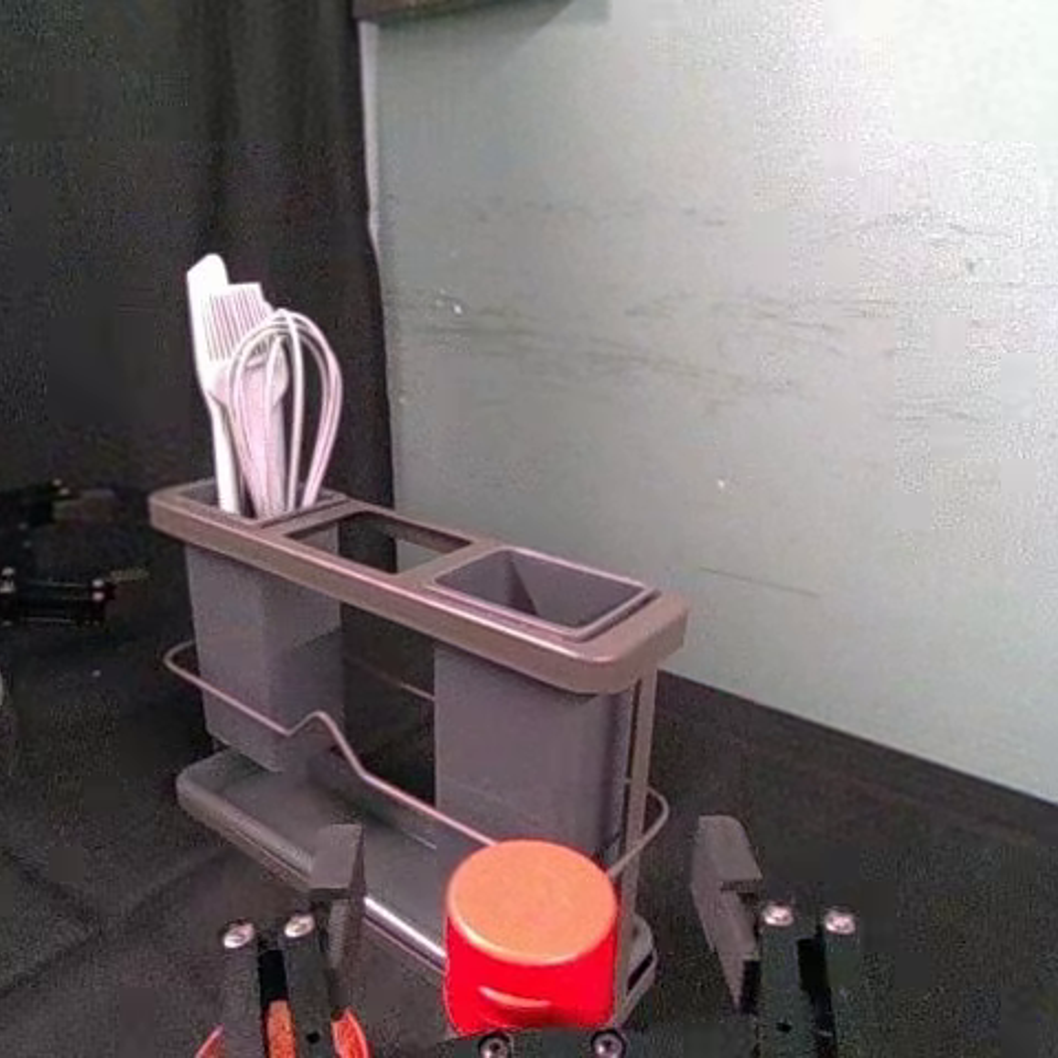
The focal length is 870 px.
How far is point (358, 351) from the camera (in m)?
1.011
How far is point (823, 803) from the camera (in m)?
0.444
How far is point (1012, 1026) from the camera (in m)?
0.324
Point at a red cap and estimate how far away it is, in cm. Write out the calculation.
Pixel: (532, 904)
Edge pixels: (446, 936), (616, 936)
Size in pixels = 616 − 446 = 170 px
Actual size ≈ 3.0 cm
Depth = focal length × actual size / size in pixels = 870 × 3.0 / 170 = 15.4 cm
